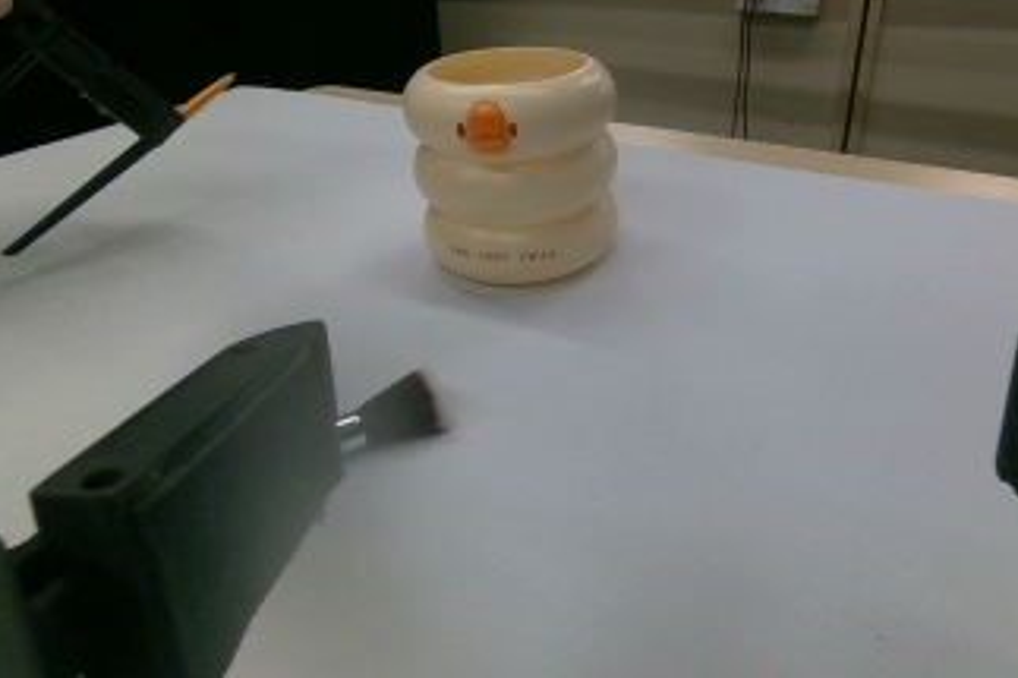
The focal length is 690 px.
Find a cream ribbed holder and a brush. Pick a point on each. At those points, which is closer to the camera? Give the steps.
Cream ribbed holder: pixel (509, 105), depth ≈ 29.3 cm
Brush: pixel (398, 417), depth ≈ 25.0 cm
Depths: 25.0 < 29.3
Answer: brush
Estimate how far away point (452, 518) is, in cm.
22.2
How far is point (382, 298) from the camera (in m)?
0.341
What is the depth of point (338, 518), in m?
0.223
